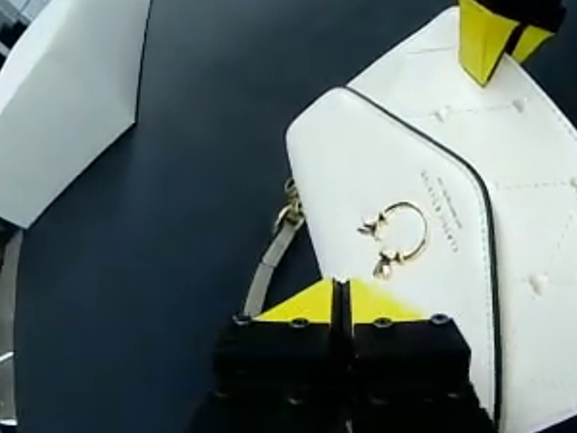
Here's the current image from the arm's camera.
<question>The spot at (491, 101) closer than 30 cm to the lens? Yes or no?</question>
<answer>yes</answer>
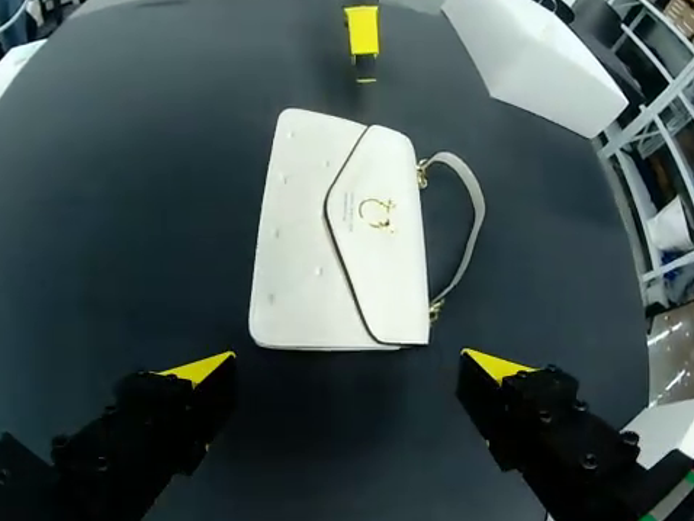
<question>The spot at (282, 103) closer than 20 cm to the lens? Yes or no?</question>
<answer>no</answer>
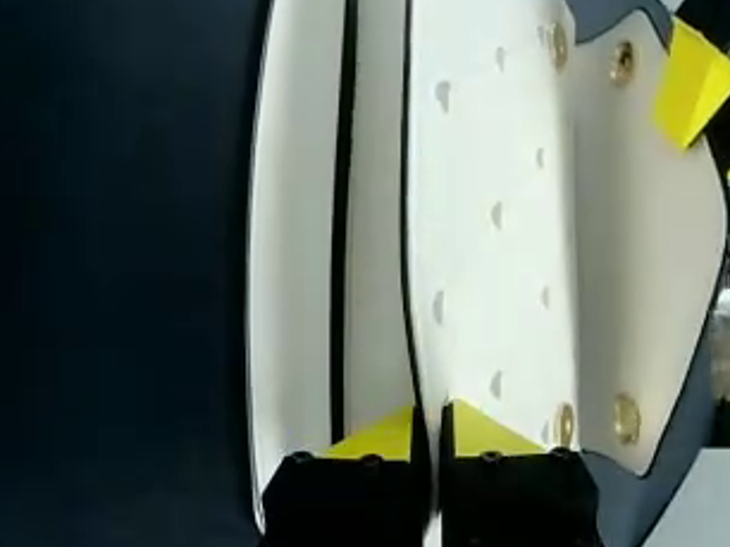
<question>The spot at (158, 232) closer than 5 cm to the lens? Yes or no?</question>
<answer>no</answer>
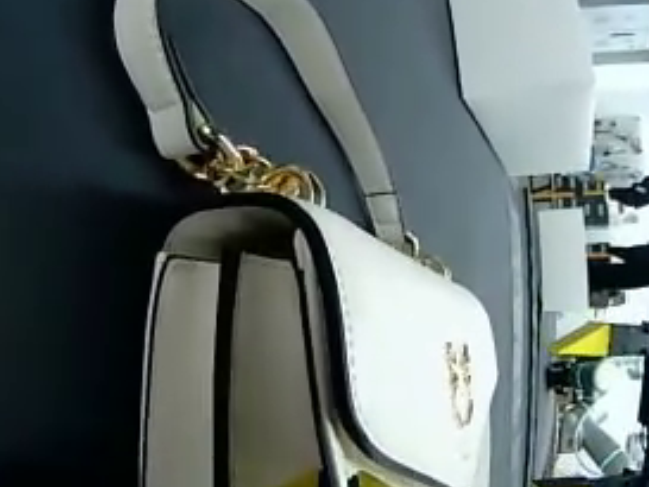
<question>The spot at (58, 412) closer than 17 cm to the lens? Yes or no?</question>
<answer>yes</answer>
